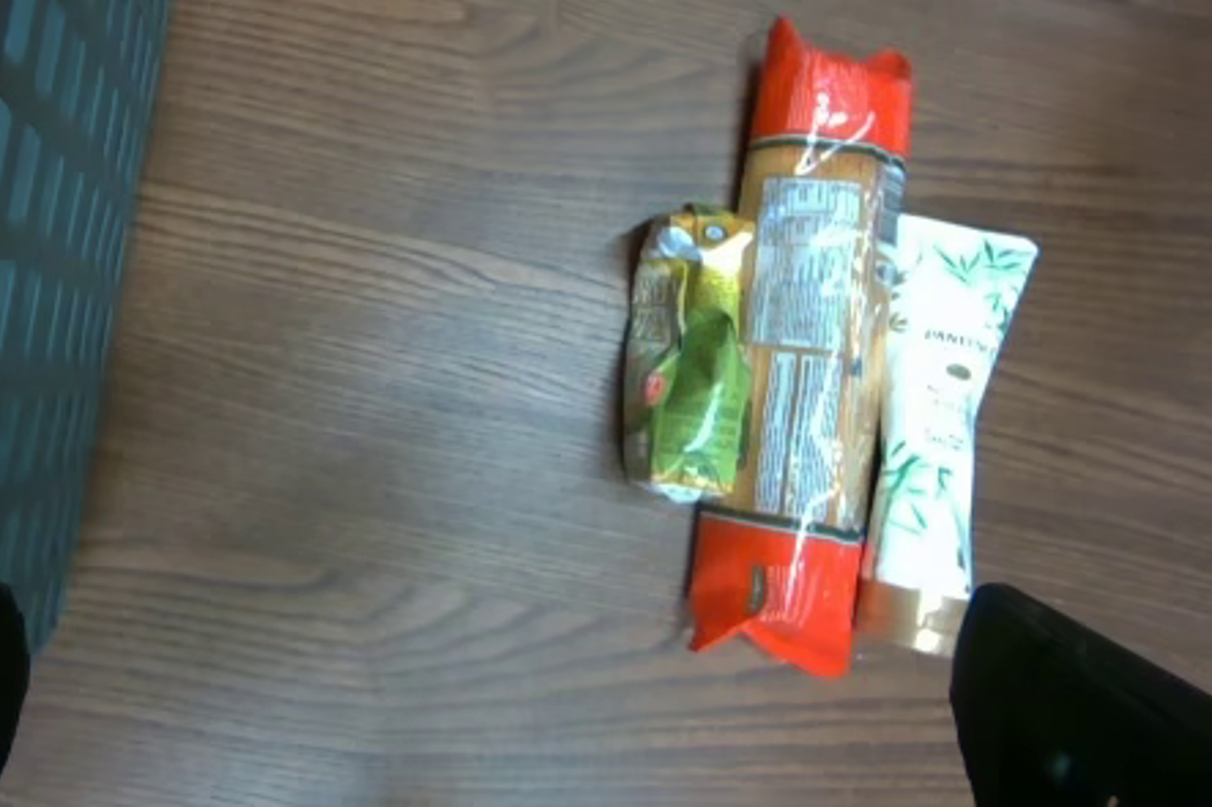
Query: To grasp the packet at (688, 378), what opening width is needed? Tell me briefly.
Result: 5.1 cm
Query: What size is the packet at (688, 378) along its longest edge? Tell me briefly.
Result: I make the packet at (688, 378) about 12.7 cm.
